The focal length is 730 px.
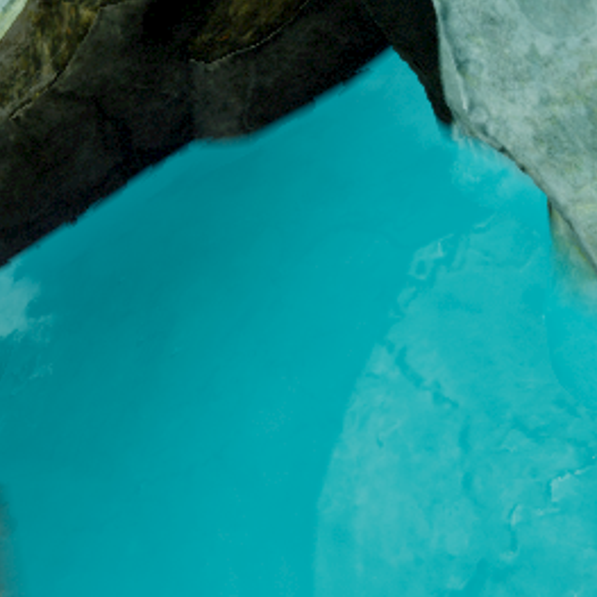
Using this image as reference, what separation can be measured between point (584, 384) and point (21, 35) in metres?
5.60

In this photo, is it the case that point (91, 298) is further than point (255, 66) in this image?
Yes

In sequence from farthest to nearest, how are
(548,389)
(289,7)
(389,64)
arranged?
(389,64), (289,7), (548,389)

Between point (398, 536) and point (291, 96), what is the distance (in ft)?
10.8

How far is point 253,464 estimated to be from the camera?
14.1 ft

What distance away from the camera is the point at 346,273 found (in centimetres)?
484

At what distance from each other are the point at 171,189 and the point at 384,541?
13.7 ft

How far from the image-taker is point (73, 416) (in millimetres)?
5507

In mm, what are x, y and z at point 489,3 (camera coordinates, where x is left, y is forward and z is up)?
(-555, 2332, 902)

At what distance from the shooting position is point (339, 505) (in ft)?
13.0

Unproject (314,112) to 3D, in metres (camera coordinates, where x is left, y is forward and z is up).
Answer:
(-0.08, 5.73, 1.46)

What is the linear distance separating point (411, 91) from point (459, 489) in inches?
128

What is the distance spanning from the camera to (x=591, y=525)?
338 centimetres

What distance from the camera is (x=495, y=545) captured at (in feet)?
11.6

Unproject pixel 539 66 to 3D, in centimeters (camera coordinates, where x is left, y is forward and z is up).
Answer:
(-71, 237, 71)

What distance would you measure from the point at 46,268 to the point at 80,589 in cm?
426

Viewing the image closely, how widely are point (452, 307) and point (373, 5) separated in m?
1.70

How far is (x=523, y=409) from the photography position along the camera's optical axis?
12.5 feet

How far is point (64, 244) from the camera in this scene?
23.6 ft

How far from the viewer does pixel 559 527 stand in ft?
11.3

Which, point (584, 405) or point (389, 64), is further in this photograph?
point (389, 64)

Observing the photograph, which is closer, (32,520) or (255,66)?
(32,520)

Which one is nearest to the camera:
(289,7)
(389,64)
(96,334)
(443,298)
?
(443,298)
